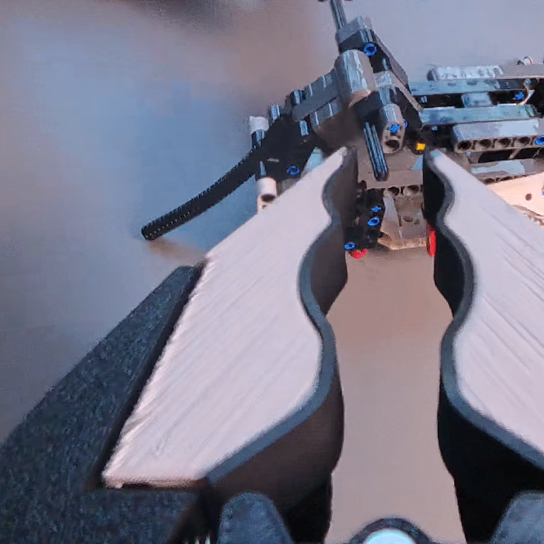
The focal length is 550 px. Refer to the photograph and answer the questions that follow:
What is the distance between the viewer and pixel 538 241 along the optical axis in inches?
3.62

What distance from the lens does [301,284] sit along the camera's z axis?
0.09m

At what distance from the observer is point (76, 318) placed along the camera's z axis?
239mm

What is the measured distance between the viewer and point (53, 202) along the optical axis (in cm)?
26.9

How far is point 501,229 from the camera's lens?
9.6 cm

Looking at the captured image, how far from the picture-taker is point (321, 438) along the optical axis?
74 mm

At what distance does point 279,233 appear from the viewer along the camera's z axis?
105 mm

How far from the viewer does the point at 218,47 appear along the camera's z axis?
0.32m
